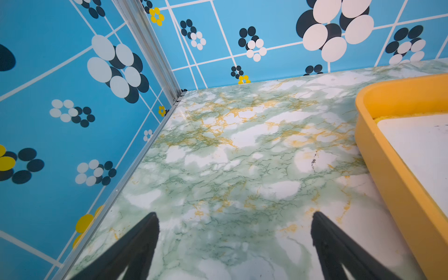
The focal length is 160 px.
- In the left-right direction, how far is the orange box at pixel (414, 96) from the fingers in cm? Just the number. Count left as positive.
= -25.2
- How far from the camera would you say the orange box is in cm? Just the number.
= 21.5
- In the wrist cam, what up/down offset separates the end effector's pointing axis from the orange box in cm? Just the number. Use signs: + is down.
= -3.0
